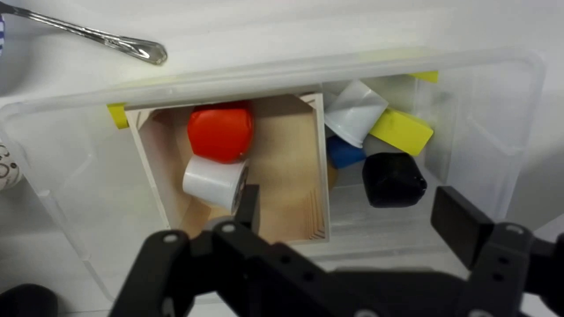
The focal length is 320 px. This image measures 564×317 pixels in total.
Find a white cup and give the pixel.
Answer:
(211, 180)

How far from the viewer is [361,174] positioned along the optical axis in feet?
1.15

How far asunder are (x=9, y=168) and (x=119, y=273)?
158 millimetres

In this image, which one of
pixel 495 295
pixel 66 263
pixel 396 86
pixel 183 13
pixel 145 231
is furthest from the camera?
pixel 66 263

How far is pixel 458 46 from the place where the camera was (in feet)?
0.92

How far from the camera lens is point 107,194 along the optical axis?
1.195ft

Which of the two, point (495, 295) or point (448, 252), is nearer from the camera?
point (495, 295)

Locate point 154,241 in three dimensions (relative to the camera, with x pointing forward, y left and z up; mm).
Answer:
(106, 42, -27)

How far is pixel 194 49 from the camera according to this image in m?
0.28

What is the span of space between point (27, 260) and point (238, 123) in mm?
402

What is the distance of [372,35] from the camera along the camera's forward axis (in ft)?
0.91

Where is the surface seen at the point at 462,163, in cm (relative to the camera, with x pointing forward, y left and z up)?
(27.9, -15.4, -0.3)

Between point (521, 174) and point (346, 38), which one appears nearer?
point (346, 38)

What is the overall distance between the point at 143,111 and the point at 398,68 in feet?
0.53

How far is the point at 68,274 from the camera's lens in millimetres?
446

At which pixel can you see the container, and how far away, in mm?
[480,110], 262 mm

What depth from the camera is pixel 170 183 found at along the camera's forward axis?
0.867 feet

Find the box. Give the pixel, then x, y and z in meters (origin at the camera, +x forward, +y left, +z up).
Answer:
[288, 150], at (0.290, -0.004, 0.009)

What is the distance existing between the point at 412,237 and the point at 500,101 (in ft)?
0.71

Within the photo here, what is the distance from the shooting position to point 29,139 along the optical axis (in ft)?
1.07
